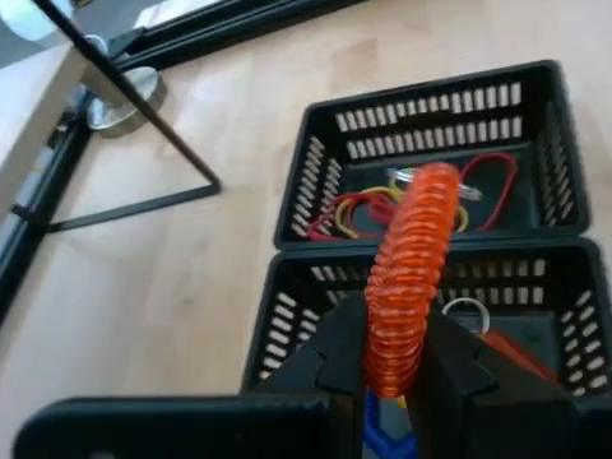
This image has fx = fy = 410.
Depth to the surface at (77, 153), please.
roughly 489 mm

How far back from the lens is the surface at (15, 389)?
roughly 337 mm

Let me check the distance from the surface at (77, 153) to the surface at (582, 307).
roughly 510 mm

